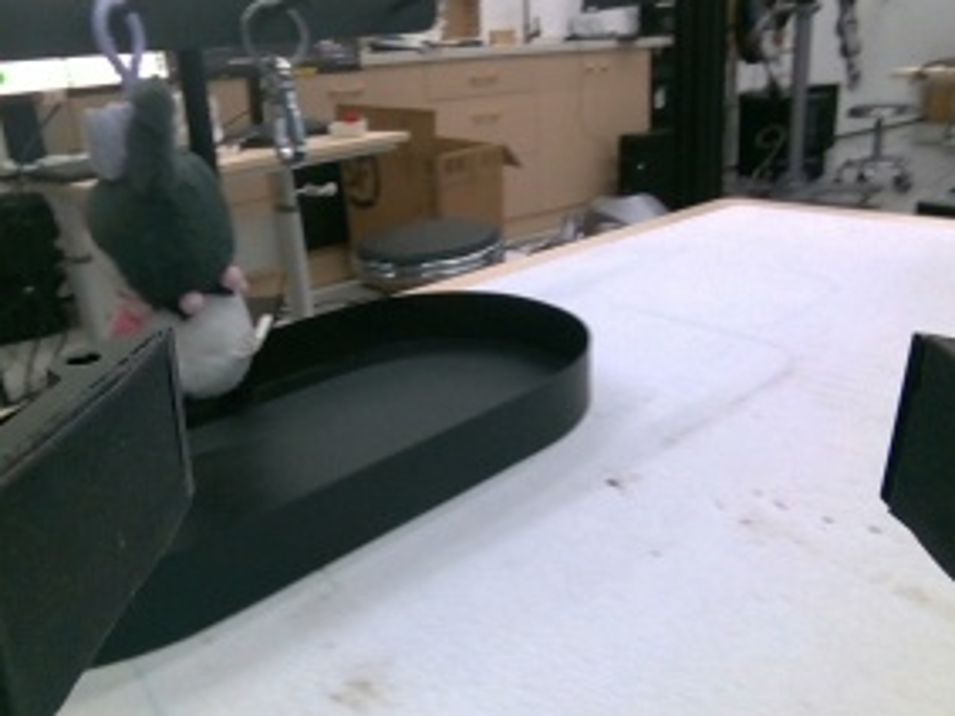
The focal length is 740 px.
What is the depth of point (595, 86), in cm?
355.5
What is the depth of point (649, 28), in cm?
370.0
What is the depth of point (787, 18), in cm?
343.7
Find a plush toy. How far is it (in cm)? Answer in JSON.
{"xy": [160, 224], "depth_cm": 28.7}
